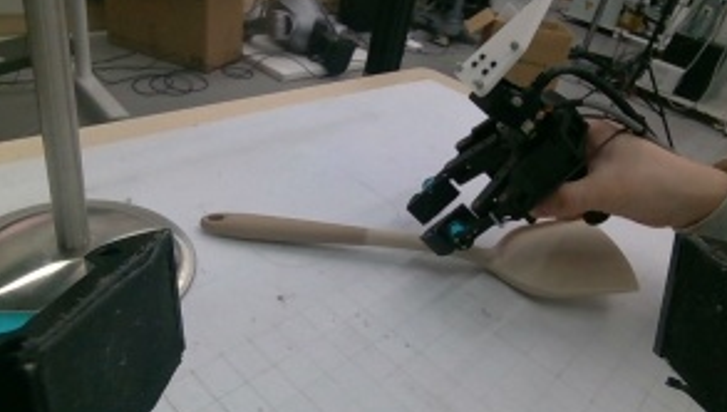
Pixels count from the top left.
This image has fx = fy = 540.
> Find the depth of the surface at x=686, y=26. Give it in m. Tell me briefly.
Somewhere near 3.38m.
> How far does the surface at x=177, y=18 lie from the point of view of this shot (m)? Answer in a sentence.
That's 2.29m.
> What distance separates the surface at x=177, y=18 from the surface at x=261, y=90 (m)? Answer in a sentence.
It's about 0.46m.
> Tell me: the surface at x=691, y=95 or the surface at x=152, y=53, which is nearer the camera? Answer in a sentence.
That's the surface at x=152, y=53.
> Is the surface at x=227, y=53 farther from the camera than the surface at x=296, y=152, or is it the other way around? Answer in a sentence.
The surface at x=227, y=53 is the farther one.
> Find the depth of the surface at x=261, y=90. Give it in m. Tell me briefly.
Depth: 2.33m.
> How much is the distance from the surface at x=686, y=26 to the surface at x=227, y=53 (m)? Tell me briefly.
approx 2.82m
